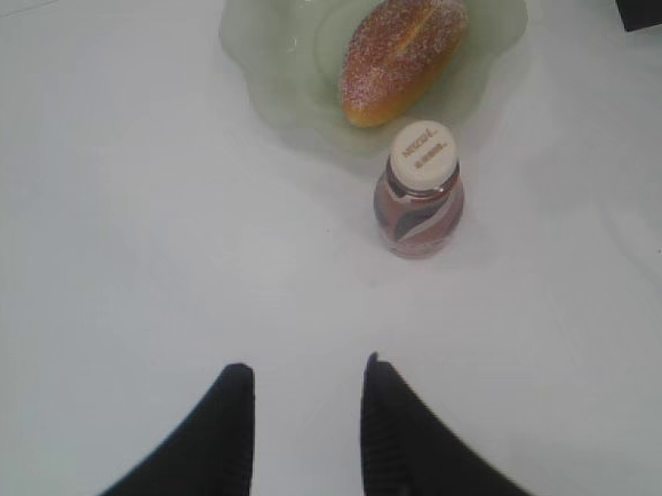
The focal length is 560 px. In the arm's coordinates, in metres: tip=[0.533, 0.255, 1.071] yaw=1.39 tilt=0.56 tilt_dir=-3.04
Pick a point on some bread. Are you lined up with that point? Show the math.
Bread: at (406, 40)
Going straight down, the gripper lands at: (371, 367)
Offset right in the image ≈ 0.029 m
Offset up in the image ≈ 0.223 m
Image right, in the arm's axes = (cos(yaw), sin(yaw)) = (cos(1.39), sin(1.39)) = (0.180, 0.984)
Image up, in the arm's axes = (-sin(yaw), cos(yaw)) = (-0.984, 0.180)
Move = offset right · image right + offset up · image up = 0.029 · (0.180, 0.984) + 0.223 · (-0.984, 0.180) = (-0.214, 0.069) m
New position = tip + move = (0.533, 0.255) + (-0.214, 0.069) = (0.319, 0.324) m
Distance to move = √((-0.214)² + 0.069²) = 0.225 m
Lined up (within 0.02 m)? 0.225 ≥ 0.02, so no
